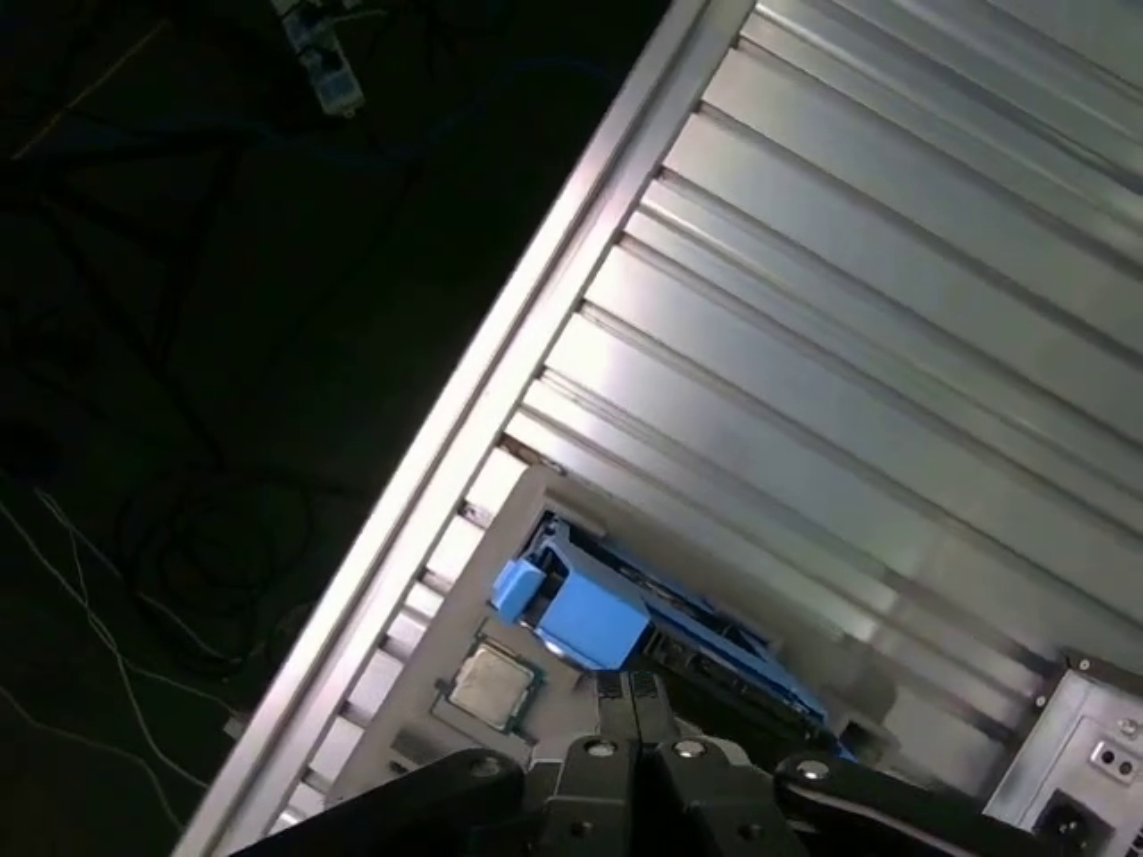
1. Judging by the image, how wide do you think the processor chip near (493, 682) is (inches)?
1.4 inches
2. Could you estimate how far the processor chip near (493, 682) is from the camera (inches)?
13.3 inches
